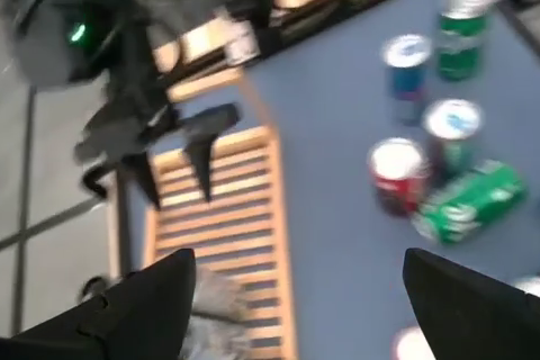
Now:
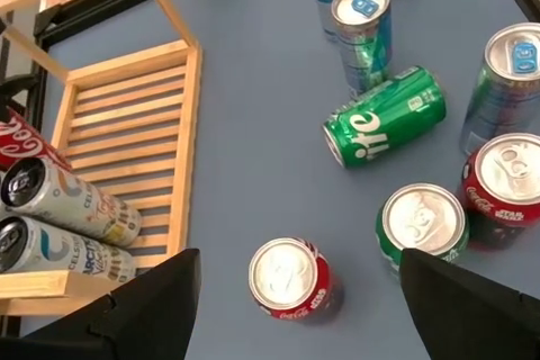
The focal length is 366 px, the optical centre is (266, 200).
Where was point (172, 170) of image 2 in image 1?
[271, 247]
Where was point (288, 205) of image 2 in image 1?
[384, 277]
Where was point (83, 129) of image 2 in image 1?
[174, 208]
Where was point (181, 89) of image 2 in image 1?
[266, 170]
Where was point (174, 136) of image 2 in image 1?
[266, 215]
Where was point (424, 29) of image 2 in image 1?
[485, 114]
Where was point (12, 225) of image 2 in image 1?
hidden
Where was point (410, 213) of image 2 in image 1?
hidden
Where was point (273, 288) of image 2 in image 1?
out of view
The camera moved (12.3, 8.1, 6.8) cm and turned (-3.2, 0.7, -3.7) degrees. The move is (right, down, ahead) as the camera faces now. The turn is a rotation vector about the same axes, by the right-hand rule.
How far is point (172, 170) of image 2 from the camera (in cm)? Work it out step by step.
In image 1: (271, 247)
Lens distortion: small
Without the rotation = (271, 247) rotated by (3.2, -0.7, 3.7) degrees = (264, 226)
Parallax in x = 264 − 172 = 92 px
Pixels from centre = 264 − 266 = -2 px
Depth = (focal length × move right − pixels from centre × move ahead) ÷ parallax = (366 × 12.3 − (-2) × 6.8) ÷ 92 = (4501.8 − (-13.6)) ÷ 92 = 4515.4 ÷ 92 = 49.1 cm
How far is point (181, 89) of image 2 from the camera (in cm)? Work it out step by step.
In image 1: (266, 170)
Lens distortion: small
Without the rotation = (266, 170) rotated by (3.2, -0.7, 3.7) degrees = (264, 149)
Parallax in x = 264 − 181 = 83 px
Pixels from centre = 264 − 266 = -2 px
Depth = (focal length × move right − pixels from centre × move ahead) ÷ parallax = (366 × 12.3 − (-2) × 6.8) ÷ 83 = (4501.8 − (-13.6)) ÷ 83 = 4515.4 ÷ 83 = 54.4 cm
